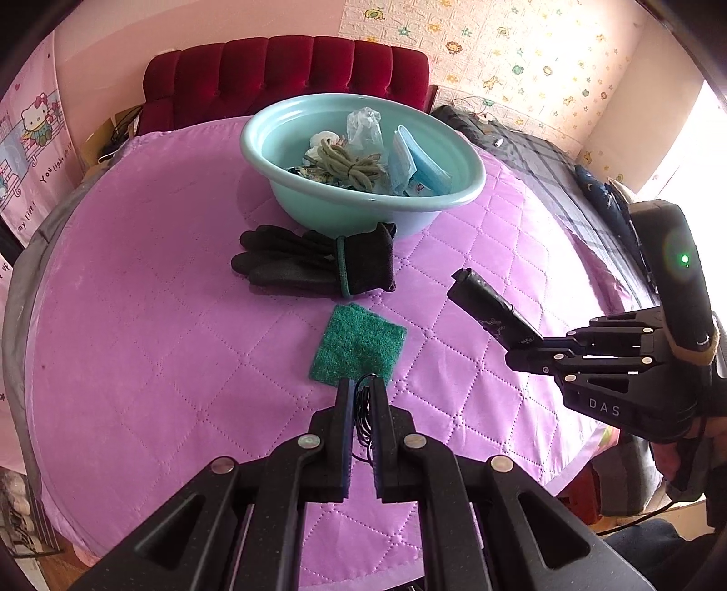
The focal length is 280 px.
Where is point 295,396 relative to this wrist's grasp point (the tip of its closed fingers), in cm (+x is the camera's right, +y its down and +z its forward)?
(-5.0, 3.0, 8.2)

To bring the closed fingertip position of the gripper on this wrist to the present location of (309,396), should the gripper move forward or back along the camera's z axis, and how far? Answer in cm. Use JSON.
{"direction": "forward", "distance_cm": 8.4}

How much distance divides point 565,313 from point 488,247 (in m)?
0.140

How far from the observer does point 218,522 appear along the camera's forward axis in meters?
0.043

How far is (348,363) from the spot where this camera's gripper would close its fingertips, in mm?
94

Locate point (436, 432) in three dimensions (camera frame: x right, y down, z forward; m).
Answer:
(0.066, 0.100, 0.216)

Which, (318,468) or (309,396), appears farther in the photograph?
(309,396)

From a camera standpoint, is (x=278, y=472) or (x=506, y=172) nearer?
(x=278, y=472)

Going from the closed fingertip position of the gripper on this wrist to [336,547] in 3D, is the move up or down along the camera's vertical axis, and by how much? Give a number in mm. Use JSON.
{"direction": "down", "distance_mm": 143}

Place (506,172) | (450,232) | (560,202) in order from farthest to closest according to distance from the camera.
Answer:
(560,202) → (506,172) → (450,232)

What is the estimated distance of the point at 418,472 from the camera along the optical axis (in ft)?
0.218

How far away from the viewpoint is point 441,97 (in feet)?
3.570

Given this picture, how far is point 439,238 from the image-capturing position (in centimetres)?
32.3

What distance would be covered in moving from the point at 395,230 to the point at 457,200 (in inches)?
2.47

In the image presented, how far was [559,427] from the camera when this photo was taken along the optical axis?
230 millimetres

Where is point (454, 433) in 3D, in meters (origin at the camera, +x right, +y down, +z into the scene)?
(0.084, 0.103, 0.218)

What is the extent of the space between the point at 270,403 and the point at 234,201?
0.794 feet

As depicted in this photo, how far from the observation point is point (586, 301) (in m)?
0.320

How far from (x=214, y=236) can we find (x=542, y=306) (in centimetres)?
39.7

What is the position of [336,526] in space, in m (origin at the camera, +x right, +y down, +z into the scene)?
(-0.017, 0.161, 0.168)

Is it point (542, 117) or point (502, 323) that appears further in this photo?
point (542, 117)

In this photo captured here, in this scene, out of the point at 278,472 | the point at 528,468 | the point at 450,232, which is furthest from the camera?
the point at 450,232

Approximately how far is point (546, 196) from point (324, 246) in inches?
46.20

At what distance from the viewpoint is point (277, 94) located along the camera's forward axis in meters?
0.824

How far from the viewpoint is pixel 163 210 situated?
0.884ft

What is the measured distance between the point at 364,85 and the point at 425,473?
1.303 metres

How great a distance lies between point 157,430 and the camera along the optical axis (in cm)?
17.1
